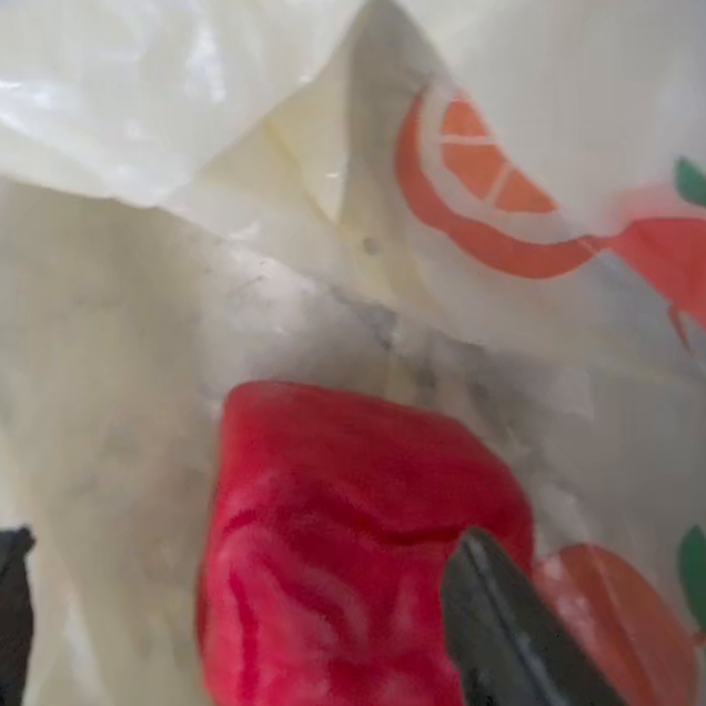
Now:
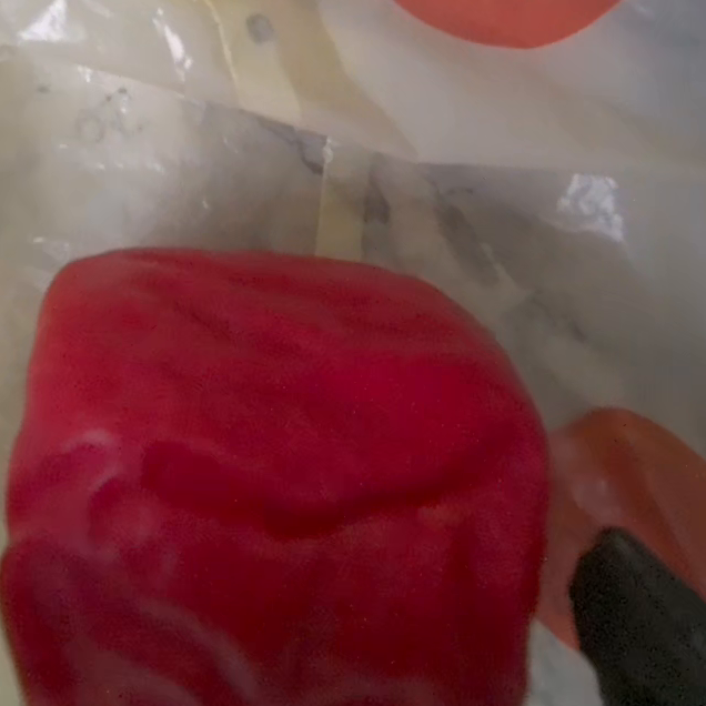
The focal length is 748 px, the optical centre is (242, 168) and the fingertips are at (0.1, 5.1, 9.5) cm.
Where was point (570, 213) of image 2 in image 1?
[559, 397]
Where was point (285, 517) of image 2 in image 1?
[386, 534]
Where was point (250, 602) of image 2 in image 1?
[365, 577]
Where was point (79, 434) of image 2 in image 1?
[269, 473]
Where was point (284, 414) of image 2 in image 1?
[389, 477]
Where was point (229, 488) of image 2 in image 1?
[357, 513]
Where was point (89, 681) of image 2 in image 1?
[266, 623]
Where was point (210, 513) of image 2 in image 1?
[347, 524]
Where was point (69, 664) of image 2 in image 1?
[254, 612]
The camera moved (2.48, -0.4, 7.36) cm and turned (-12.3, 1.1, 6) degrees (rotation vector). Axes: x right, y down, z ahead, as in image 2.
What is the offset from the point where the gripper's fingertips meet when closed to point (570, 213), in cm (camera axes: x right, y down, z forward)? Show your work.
In image 1: (559, 397)
Lens distortion: small
With the camera's turn undone = (559, 397) rotated by (12.3, -1.1, -6) degrees = (544, 197)
Shift in x = 544 - 570 = -26 px
Pixels from centre = 544 - 242 = 302 px
Depth = (focal length × move right - pixels from centre × move ahead) / shift = (748 × 2.48 - 302 × 7.36) / (-26) = (1855.04 - 2222.72) / (-26) = -367.68 / (-26) = 14.1 cm
Right of the camera = (x - centre x) × depth / focal length = (570 - 242) × 14.1 / 748 = 6.2 cm
Down from the camera = (y - centre y) × depth / focal length = (213 - 168) × 14.1 / 748 = 0.8 cm
Offset = (right, down, depth) - fingertips = (6.2, 0.8, 14.1) - (0.1, 5.1, 9.5) = (6.1, -4.3, 4.6) cm
Would the fingertips close on that exact spot? no
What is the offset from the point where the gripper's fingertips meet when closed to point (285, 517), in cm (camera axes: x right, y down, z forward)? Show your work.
In image 1: (386, 534)
Lens distortion: small, but non-square pixels can throw off triangulation
Depth by eye ≈ 8.4 cm
Right of the camera ≈ 0.5 cm
Down from the camera ≈ 3.6 cm
Offset = (right, down, depth) - fingertips = (0.5, 3.6, 8.4) - (0.1, 5.1, 9.5) = (0.4, -1.5, -1.1) cm
Would the fingertips close on that exact spot? maybe
